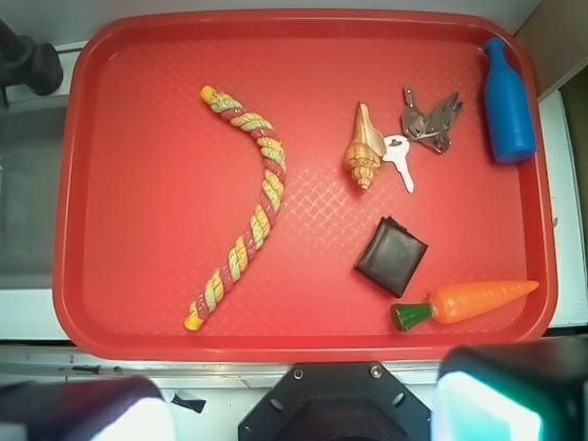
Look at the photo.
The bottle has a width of 35 mm.
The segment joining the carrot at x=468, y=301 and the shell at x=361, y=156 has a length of 137 mm.
